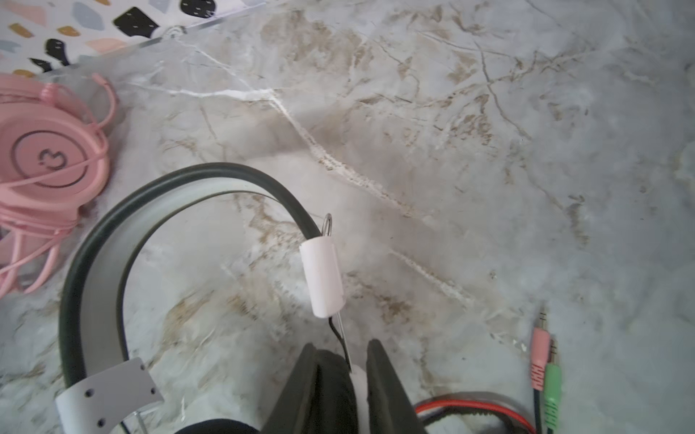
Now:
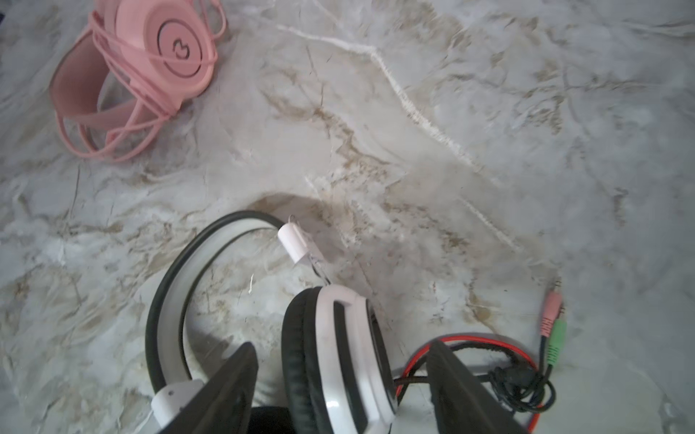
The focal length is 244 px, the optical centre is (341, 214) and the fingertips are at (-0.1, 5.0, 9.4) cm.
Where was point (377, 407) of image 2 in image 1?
out of view
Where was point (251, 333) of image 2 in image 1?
out of view
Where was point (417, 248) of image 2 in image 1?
[355, 326]
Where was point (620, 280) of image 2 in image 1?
[597, 315]
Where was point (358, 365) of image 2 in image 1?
out of view
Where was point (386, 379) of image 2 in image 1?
out of view
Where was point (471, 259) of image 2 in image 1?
[417, 327]
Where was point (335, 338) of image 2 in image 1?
out of view
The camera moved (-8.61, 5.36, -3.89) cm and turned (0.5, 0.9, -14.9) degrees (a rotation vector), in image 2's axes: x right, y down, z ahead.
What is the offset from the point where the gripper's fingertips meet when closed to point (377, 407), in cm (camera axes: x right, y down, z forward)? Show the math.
Same point in image 1: out of view, so can't triangulate
Estimated depth ~ 13.2 cm
Right of the camera ~ 1.9 cm
Down from the camera ~ 9.8 cm
From the fingertips = (right, down, depth) - fingertips = (1.9, 9.8, 13.2) - (-0.1, 5.0, 9.4) = (2.0, 4.8, 3.8) cm
Between the fingers? no
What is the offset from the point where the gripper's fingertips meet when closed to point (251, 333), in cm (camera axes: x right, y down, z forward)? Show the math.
Same point in image 1: out of view, so can't triangulate
Estimated depth ~ 23.4 cm
Right of the camera ~ -8.6 cm
Down from the camera ~ 10.7 cm
From the fingertips = (right, down, depth) - fingertips = (-8.6, 10.7, 23.4) - (-0.1, 5.0, 9.4) = (-8.5, 5.7, 14.0) cm
Between the fingers? no
